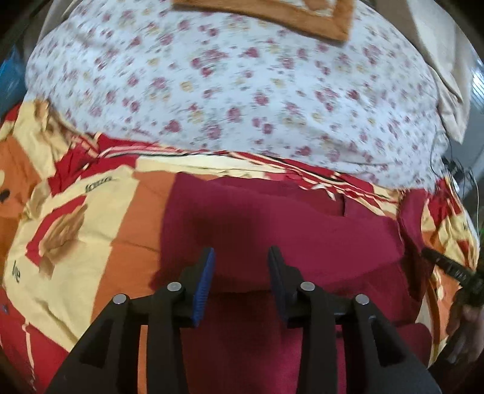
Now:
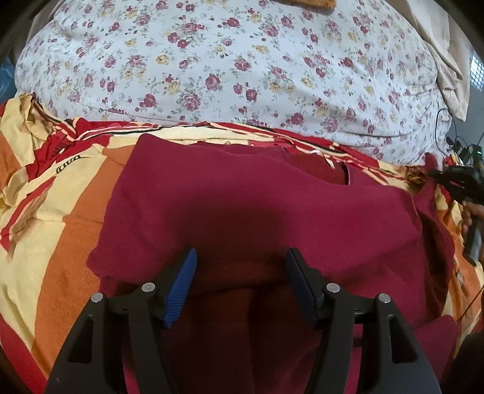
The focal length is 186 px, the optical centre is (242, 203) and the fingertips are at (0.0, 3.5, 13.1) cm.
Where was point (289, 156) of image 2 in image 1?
[297, 193]
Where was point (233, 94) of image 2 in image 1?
[251, 127]
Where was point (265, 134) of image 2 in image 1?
[278, 166]
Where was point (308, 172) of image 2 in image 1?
[312, 206]
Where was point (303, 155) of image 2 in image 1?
[309, 190]
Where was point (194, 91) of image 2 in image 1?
[216, 122]
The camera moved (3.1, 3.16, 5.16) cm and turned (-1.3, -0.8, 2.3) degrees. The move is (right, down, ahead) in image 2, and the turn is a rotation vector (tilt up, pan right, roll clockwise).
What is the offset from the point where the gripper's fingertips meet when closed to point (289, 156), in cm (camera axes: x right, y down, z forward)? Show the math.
In image 1: (297, 193)
Lens distortion: too large to triangulate
Estimated depth: about 20.7 cm
Right of the camera: about 5.5 cm
Down from the camera: about -5.4 cm
Offset = (right, down, depth) - fingertips = (5.5, -5.4, 20.7) - (0.0, 3.5, 13.1) = (5.5, -8.9, 7.6) cm
Is that point where the fingertips would close? no
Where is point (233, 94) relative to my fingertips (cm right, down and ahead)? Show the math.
In image 1: (251, 127)
Lens distortion: too large to triangulate
Estimated depth: about 27.2 cm
Right of the camera: about -1.4 cm
Down from the camera: about -18.1 cm
Offset = (right, down, depth) - fingertips = (-1.4, -18.1, 27.2) - (0.0, 3.5, 13.1) = (-1.4, -21.6, 14.1) cm
Is that point where the fingertips would close? no
